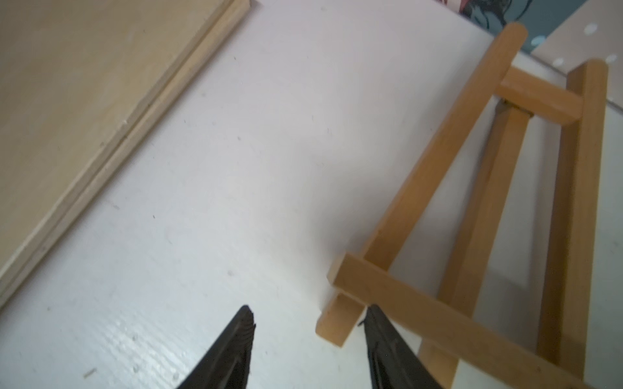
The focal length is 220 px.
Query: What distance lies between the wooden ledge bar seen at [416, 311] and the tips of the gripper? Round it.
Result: I'd put it at 6 cm.
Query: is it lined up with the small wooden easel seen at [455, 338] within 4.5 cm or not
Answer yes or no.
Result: no
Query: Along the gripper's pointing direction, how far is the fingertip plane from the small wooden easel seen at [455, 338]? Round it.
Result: Something like 1 cm.
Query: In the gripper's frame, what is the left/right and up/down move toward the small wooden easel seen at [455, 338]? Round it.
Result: You'd move 8 cm right and 3 cm down.
